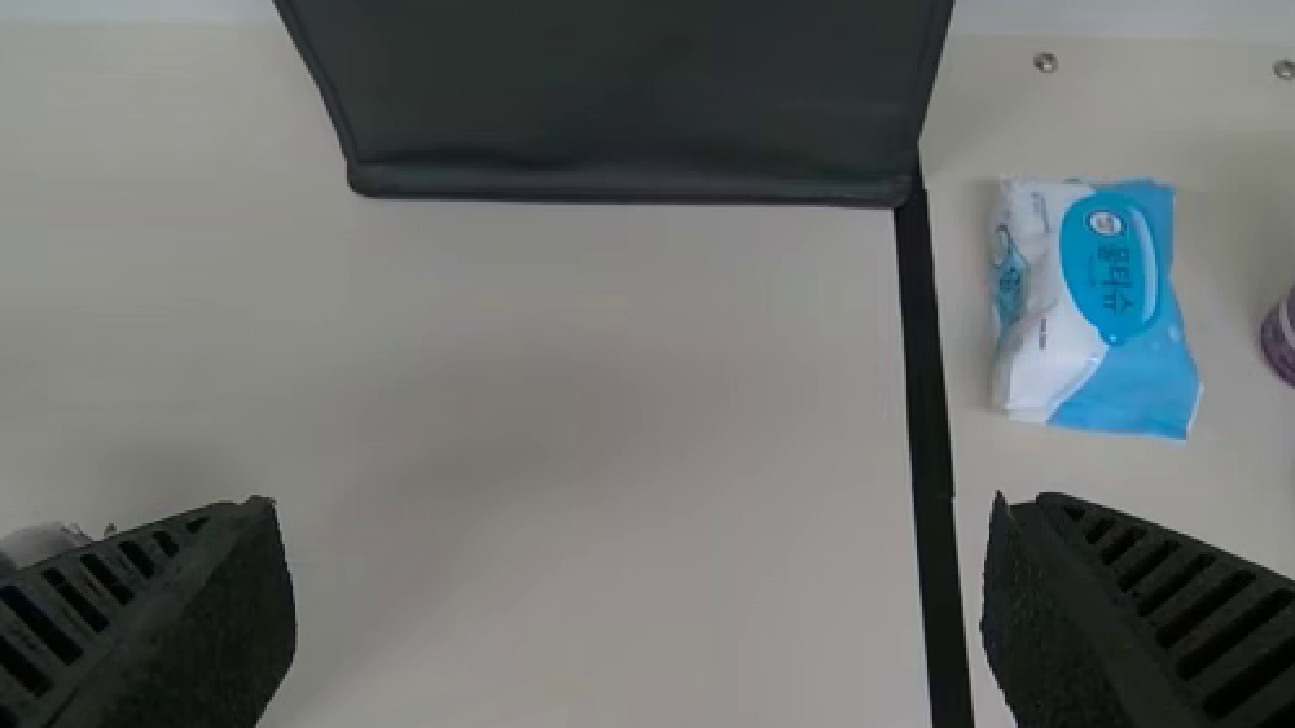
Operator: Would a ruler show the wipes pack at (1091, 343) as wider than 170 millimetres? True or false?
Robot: False
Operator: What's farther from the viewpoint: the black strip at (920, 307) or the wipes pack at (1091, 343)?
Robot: The black strip
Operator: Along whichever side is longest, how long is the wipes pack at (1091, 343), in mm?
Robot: Around 117 millimetres
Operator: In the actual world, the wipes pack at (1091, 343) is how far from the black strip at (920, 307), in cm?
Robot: Around 9.5 centimetres
